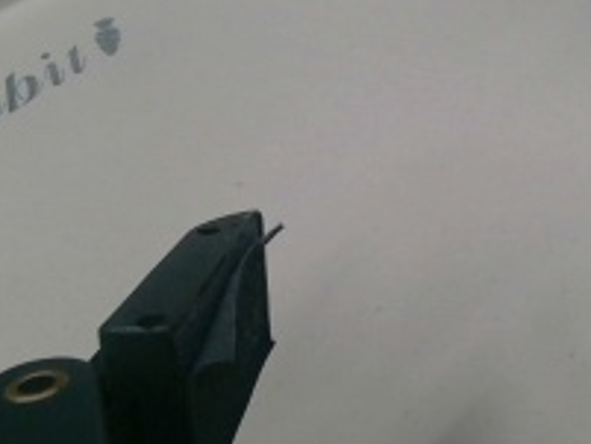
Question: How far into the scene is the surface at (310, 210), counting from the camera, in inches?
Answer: Roughly 7.1 in from the viewpoint.

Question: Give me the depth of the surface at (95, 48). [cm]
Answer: Its depth is about 23.2 cm.

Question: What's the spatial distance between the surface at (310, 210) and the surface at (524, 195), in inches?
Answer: About 2.4 in.

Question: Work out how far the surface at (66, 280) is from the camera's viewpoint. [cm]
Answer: Somewhere near 18.0 cm.

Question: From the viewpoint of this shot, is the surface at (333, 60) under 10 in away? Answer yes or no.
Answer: yes

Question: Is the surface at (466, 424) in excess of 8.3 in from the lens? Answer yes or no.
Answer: no

